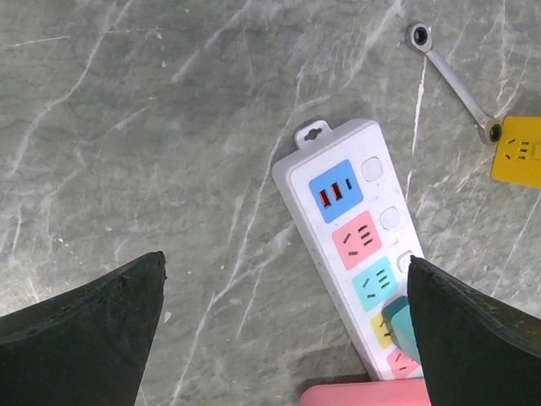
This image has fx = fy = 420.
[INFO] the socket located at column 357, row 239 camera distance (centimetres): 30
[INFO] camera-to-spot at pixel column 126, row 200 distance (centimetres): 26
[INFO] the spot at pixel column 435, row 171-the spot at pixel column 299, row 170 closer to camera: spot at pixel column 299, row 170
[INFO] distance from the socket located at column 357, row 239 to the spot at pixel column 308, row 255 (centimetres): 4
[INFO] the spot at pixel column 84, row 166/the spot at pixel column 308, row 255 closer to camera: spot at pixel column 84, row 166
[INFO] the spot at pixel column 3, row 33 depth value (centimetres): 23
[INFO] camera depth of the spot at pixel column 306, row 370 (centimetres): 34
